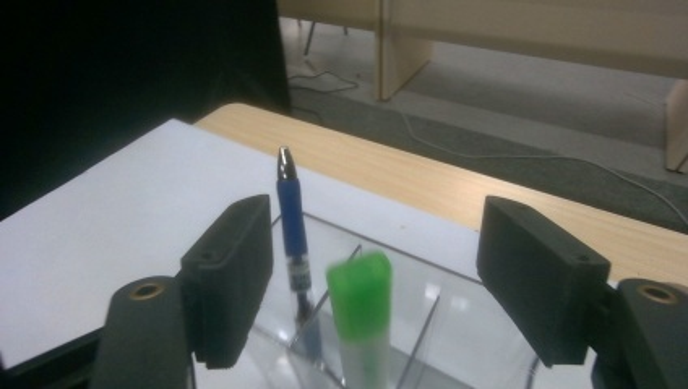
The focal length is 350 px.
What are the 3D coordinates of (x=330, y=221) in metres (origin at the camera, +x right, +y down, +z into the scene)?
(-0.012, 0.024, 0.315)

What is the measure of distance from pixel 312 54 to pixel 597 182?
1721mm

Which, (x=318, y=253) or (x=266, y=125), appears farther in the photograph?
(x=266, y=125)

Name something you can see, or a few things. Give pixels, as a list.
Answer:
- marker [361, 316]

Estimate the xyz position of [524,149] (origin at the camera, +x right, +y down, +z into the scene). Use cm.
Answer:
(74.8, -18.3, 144.9)

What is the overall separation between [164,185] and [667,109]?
6.621 feet

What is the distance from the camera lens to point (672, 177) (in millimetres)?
1266

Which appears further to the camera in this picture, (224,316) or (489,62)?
(489,62)

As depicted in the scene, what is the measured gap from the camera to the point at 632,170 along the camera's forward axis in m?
1.311

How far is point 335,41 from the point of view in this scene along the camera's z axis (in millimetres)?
2387

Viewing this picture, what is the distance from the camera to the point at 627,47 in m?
1.138

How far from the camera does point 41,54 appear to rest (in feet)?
1.787

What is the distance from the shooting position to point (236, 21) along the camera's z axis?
0.909 meters

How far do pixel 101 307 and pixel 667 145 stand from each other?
1853 millimetres

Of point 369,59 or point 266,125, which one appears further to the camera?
point 369,59

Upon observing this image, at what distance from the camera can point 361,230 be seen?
11.99 inches

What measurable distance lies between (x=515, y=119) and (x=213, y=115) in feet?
4.893

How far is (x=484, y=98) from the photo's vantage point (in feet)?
5.764
